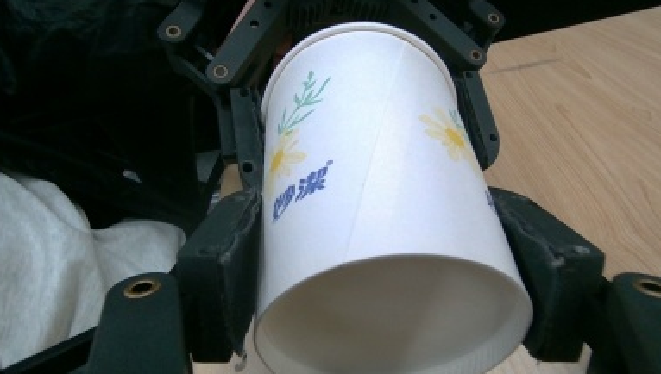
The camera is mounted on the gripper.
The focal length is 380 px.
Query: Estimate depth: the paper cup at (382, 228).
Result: roughly 61 mm
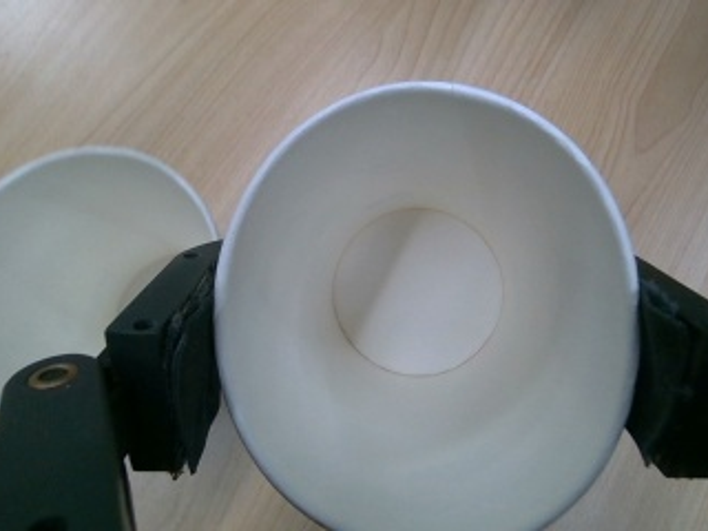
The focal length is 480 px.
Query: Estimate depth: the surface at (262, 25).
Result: roughly 232 mm
